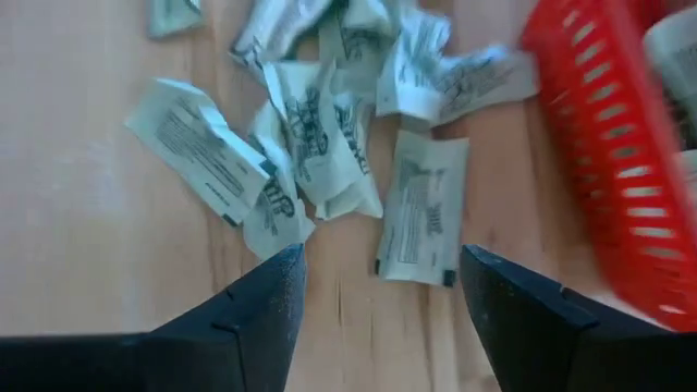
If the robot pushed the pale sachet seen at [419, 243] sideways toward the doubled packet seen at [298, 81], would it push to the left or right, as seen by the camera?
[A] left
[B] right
A

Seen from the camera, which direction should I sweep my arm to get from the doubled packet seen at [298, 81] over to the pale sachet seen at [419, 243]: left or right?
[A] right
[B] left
A

